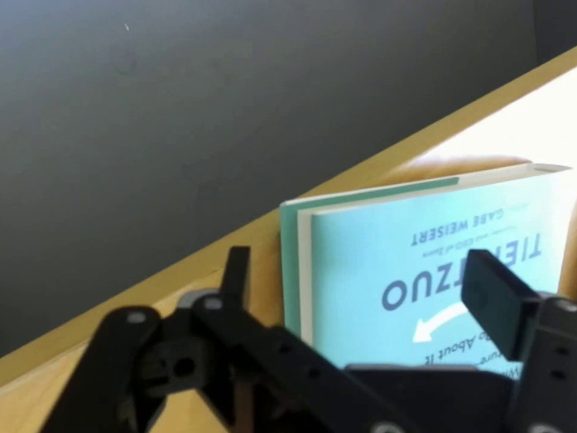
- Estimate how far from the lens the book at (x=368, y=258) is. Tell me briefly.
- Roughly 0.179m from the viewpoint.
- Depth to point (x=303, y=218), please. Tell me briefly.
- Looks like 0.166m.
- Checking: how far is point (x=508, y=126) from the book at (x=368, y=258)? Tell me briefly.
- Close to 0.116m.
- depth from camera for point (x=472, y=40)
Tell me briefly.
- Roughly 0.494m.
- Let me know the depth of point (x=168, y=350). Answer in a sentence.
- The camera is 0.110m from point (x=168, y=350).
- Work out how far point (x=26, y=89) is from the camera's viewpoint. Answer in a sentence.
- Its depth is about 0.329m.
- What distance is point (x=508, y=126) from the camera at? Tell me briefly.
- About 0.232m from the camera.
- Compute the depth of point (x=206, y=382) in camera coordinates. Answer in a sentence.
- The camera is 0.116m from point (x=206, y=382).
